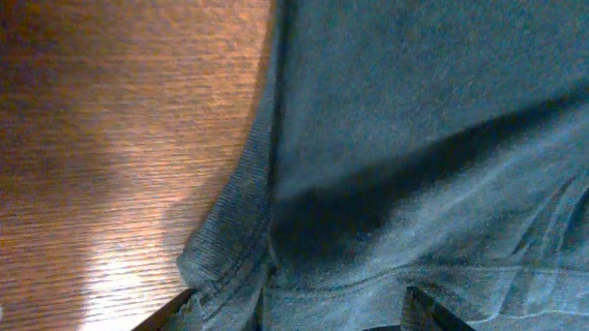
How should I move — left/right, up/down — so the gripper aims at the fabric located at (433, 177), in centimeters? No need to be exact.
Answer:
right: 5 and up: 2
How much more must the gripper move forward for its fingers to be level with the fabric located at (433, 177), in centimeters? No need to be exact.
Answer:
5
